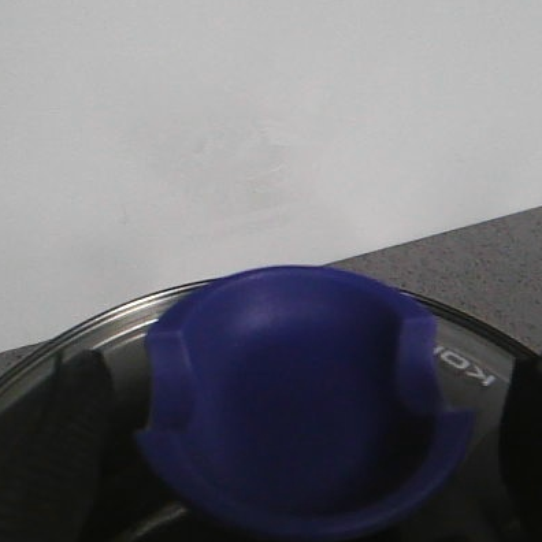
Which gripper-frame move puts the fingers right at the smooth rounded blue-violet lid at pixel [301, 427]? Answer in a sentence.
=> Move 0.2 centimeters to the left, 1.0 centimeters down and 0.5 centimeters forward.
